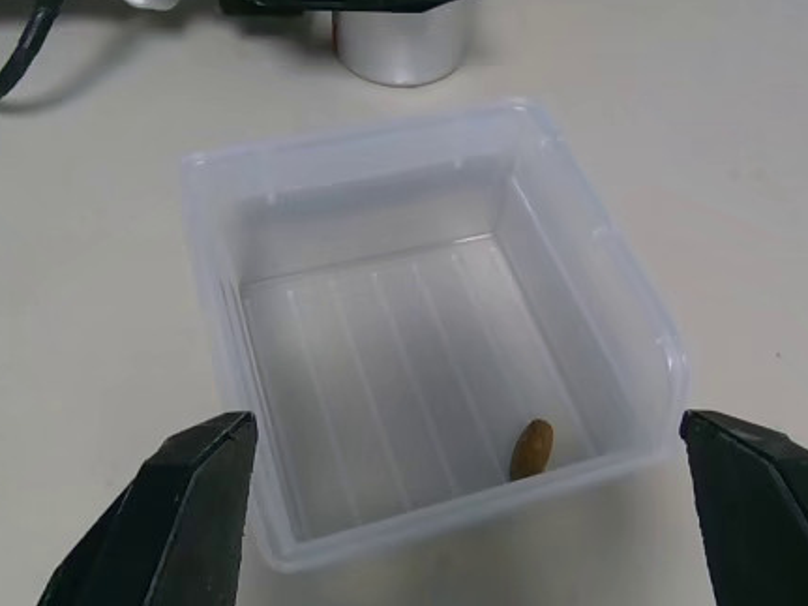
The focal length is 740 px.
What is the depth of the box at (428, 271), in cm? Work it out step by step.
Physical size ≈ 11.4 cm
Edges: (393, 125), (487, 519)
Size in pixels = √((487 − 393)² + (519 − 125)²) = 405 px
Depth = focal length × physical size ÷ size in pixels = 740 × 11.4 ÷ 405 = 20.8 cm
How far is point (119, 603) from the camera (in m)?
0.080
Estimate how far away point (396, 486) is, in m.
0.196
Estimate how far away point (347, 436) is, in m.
0.204
